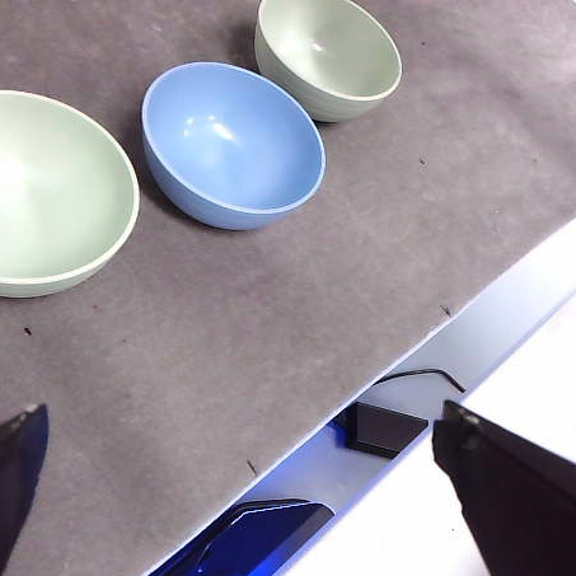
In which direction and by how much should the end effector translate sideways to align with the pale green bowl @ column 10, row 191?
Left by 15.5 cm
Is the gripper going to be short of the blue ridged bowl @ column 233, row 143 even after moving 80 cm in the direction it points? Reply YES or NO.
NO
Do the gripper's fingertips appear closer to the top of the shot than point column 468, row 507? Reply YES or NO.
YES
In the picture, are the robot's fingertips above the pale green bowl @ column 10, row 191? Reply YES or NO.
NO
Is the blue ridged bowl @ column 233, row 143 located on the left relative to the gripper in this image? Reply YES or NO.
YES
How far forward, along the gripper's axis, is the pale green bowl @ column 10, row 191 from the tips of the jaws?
27.9 cm
